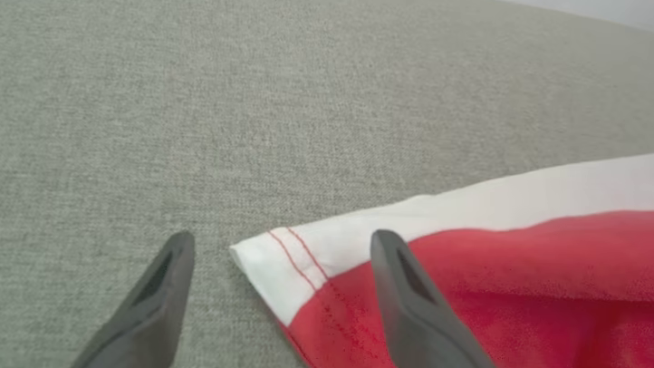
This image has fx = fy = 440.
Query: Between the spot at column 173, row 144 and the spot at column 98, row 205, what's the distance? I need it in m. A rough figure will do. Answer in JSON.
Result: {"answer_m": 0.04}
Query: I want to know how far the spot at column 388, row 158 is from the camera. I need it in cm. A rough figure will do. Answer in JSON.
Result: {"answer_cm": 18}
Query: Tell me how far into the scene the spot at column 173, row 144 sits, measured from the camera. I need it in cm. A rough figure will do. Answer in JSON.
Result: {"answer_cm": 15}
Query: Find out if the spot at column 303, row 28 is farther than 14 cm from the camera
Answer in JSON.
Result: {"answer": true}
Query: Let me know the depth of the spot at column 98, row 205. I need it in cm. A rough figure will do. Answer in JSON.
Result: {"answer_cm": 13}
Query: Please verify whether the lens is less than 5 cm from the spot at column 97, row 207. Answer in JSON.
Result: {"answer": false}
